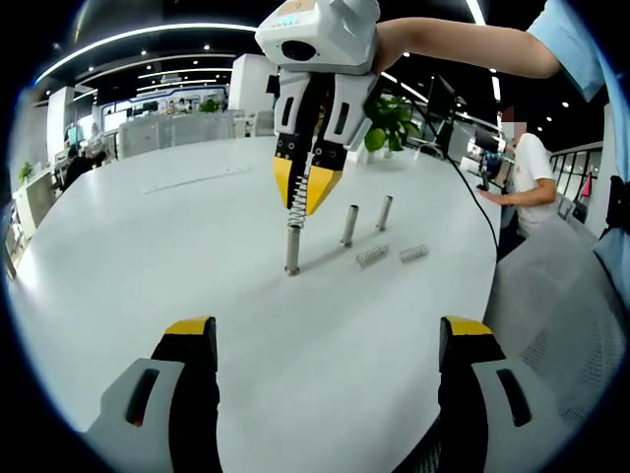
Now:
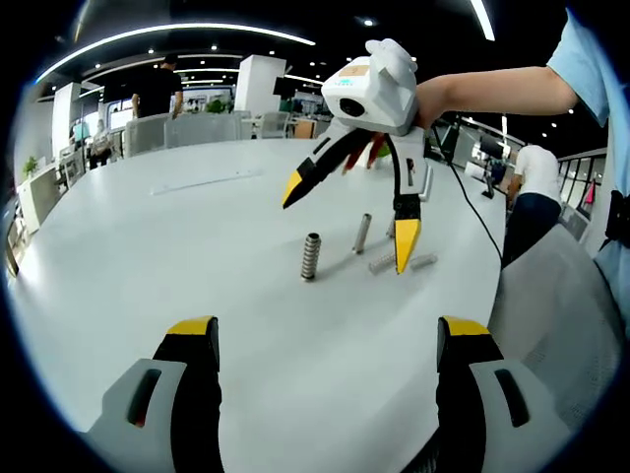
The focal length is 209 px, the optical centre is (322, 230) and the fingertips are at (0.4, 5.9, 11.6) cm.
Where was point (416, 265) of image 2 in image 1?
[407, 257]
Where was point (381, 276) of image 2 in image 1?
[370, 269]
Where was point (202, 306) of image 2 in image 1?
[193, 304]
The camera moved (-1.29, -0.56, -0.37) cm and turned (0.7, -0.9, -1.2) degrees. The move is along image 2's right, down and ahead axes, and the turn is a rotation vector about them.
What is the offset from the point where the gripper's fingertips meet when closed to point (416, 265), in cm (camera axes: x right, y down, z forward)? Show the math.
In image 1: (407, 257)
Lens distortion: small
Corrected for the turn = (407, 257) rotated by (-0.7, 0.9, 1.2) degrees = (410, 262)
Shift in x = 410 - 416 = -6 px, too small to triangulate
Depth by eye ~ 27.7 cm
Right of the camera ~ 13.6 cm
Down from the camera ~ 5.1 cm
Offset = (right, down, depth) - fingertips = (13.6, 5.1, 27.7) - (0.4, 5.9, 11.6) = (13.2, -0.8, 16.1) cm
Between the fingers? no
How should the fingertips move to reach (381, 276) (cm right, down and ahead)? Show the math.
In image 1: (370, 269)
Lens distortion: small
Corrected for the turn = (370, 269) rotated by (-0.7, 0.9, 1.2) degrees = (373, 273)
Shift in x = 373 - 381 = -8 px, too small to triangulate
Depth by eye ~ 25.7 cm
Right of the camera ~ 7.6 cm
Down from the camera ~ 5.9 cm
Offset = (right, down, depth) - fingertips = (7.6, 5.9, 25.7) - (0.4, 5.9, 11.6) = (7.2, 0.0, 14.1) cm
Between the fingers? no
